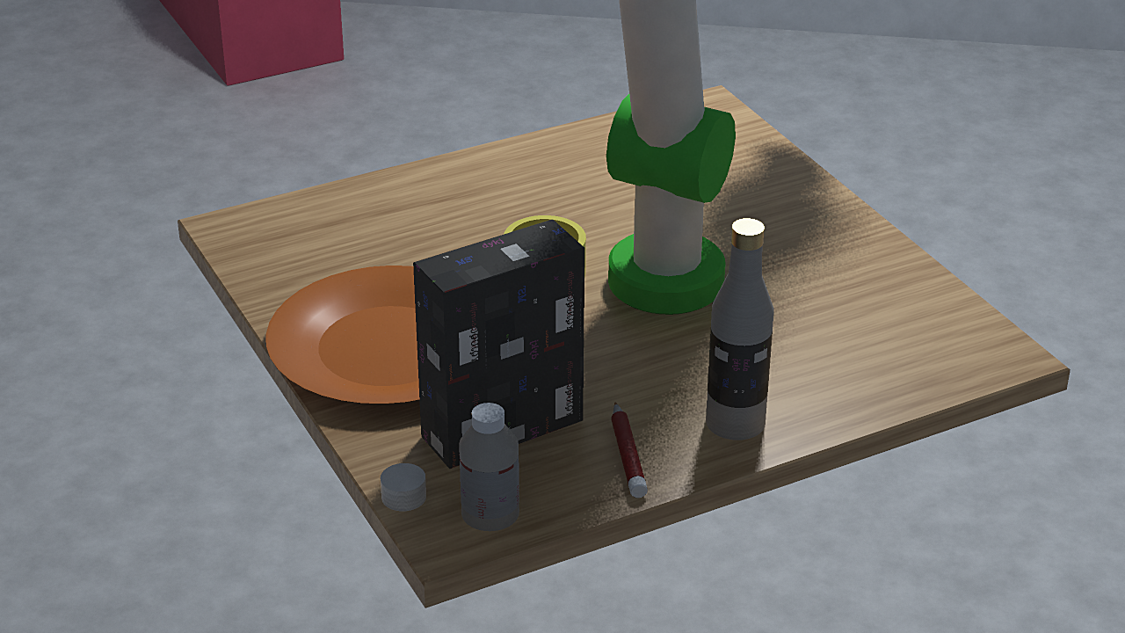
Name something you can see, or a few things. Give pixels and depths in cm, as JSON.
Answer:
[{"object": "plate", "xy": [351, 336], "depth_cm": 213.1}]

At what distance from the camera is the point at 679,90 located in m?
2.023

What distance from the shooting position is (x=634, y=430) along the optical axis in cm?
200.4

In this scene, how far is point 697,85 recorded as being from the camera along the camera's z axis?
2.039m

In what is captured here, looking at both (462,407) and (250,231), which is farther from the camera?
(250,231)

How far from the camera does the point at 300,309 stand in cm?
215.1

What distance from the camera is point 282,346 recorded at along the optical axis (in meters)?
2.093

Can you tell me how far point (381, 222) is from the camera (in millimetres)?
2327

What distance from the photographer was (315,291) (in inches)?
85.63

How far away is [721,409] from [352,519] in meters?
1.311

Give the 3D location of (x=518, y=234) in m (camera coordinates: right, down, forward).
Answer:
(-0.043, -0.079, 1.917)

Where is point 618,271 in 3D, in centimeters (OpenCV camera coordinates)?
(6.1, -4.9, 218.1)

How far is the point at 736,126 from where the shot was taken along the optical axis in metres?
2.520

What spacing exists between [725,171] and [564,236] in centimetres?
29.5

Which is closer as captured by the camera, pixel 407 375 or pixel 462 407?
pixel 462 407

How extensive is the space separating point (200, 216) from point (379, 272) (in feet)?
0.874

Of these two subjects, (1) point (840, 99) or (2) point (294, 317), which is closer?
(2) point (294, 317)

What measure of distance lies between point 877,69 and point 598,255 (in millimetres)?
2321
